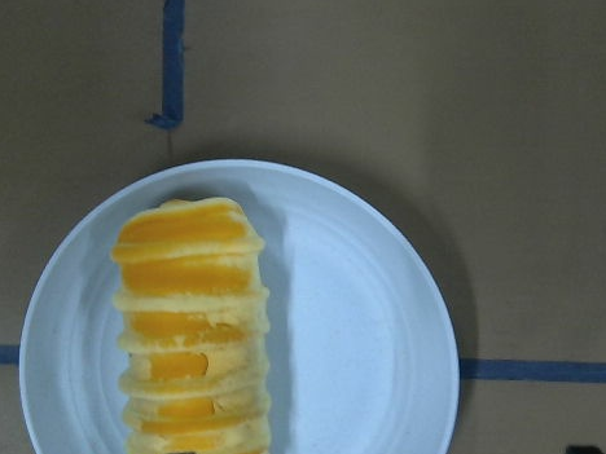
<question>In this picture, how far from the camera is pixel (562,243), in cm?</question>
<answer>27.6 centimetres</answer>
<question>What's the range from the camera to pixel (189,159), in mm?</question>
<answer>293 millimetres</answer>
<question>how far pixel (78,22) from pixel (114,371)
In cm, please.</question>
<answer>16.9 centimetres</answer>
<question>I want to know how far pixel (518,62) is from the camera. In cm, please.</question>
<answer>27.3 centimetres</answer>
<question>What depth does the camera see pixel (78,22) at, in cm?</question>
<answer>29.4 centimetres</answer>
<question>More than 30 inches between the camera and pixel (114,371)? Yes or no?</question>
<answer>no</answer>
